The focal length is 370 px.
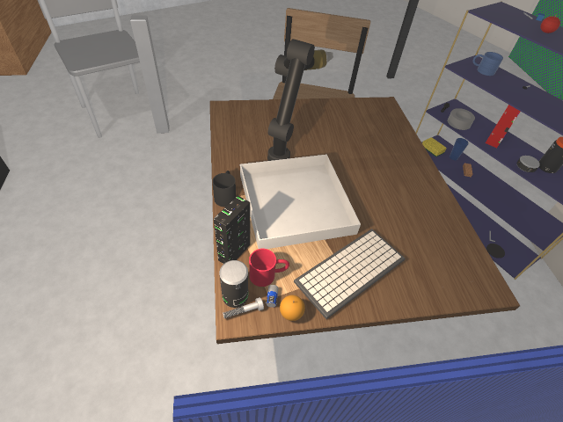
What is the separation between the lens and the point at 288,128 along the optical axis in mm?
1162

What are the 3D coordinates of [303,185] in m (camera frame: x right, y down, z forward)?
(0.074, -0.086, 1.213)

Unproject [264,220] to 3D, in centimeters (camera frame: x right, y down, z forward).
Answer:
(-5.2, 2.8, 110.4)

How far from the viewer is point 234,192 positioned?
111.5 cm

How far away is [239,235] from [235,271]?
0.13 m

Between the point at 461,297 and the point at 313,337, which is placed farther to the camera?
the point at 313,337

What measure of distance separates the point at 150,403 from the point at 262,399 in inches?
51.08

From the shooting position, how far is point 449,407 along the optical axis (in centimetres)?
46.4

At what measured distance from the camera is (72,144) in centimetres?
232.5

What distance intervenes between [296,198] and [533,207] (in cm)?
141.5

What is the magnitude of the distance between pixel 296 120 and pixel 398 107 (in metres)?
0.46

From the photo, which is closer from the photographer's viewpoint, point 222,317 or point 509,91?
point 222,317

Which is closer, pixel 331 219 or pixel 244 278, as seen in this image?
pixel 244 278

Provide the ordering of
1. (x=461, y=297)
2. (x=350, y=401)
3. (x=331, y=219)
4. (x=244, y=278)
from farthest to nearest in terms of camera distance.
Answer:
(x=331, y=219)
(x=461, y=297)
(x=244, y=278)
(x=350, y=401)

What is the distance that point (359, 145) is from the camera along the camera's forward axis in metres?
1.37

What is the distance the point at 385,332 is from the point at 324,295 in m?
0.86

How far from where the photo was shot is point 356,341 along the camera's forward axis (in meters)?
1.61

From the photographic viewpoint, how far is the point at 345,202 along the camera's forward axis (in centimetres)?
114.3

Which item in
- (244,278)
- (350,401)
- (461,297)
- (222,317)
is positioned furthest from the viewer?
(461,297)

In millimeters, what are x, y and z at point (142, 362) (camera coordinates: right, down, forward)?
(-564, 618, 1495)

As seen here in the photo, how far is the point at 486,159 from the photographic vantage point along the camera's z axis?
8.197ft

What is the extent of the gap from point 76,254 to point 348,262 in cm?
143.6

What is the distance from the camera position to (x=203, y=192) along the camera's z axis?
2.13 metres
